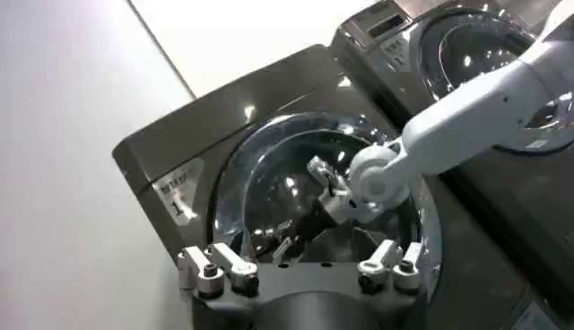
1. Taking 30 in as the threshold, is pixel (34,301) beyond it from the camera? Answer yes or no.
yes
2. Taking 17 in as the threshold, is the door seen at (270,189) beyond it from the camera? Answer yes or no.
yes
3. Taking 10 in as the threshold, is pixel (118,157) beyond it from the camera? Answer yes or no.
yes
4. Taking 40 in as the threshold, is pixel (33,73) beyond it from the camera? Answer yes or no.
yes
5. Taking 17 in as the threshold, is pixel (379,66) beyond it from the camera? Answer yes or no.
yes
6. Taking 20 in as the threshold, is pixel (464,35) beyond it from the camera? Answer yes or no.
yes
